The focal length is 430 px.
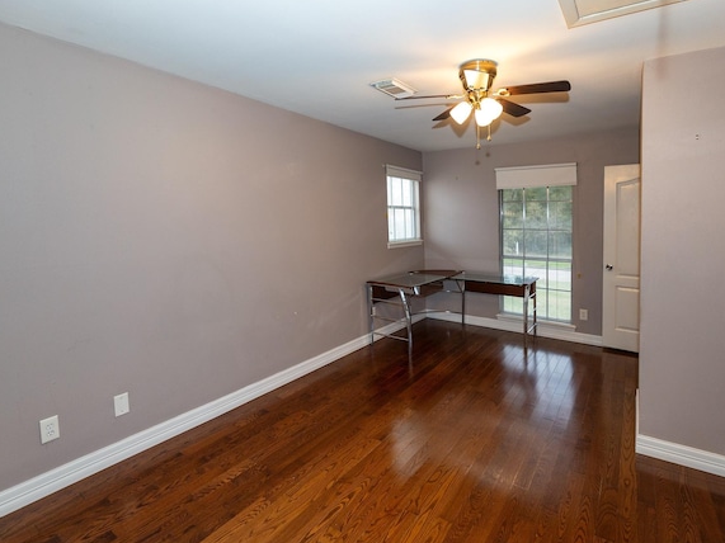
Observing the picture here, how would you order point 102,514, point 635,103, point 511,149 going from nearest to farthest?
point 102,514, point 635,103, point 511,149

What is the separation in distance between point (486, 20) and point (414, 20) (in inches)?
13.4

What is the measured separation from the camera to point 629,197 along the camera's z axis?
169 inches

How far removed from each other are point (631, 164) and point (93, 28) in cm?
460

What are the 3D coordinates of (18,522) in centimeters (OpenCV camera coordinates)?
(-168, 122, 203)

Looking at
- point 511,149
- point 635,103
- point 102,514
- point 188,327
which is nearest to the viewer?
point 102,514

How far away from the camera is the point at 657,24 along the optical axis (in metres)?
2.13

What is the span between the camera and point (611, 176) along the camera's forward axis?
4382 mm

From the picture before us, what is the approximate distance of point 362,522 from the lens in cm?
204

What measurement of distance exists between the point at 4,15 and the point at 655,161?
3353mm

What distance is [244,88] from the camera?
119 inches

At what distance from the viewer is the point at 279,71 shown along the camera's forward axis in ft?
8.87

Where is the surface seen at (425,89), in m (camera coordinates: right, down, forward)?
(0.45, -1.30, 3.13)

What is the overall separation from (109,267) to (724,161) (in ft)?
11.1

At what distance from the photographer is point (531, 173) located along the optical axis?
498 centimetres

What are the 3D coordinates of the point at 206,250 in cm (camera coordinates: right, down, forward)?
(-110, -15, 300)

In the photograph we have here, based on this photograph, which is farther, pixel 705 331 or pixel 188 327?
pixel 188 327

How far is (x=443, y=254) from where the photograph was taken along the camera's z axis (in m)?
5.78

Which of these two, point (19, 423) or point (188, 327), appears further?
point (188, 327)

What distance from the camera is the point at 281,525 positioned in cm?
202

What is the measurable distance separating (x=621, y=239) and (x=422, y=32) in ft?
10.7

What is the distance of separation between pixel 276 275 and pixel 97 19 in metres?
2.06

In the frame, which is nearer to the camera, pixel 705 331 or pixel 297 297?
pixel 705 331
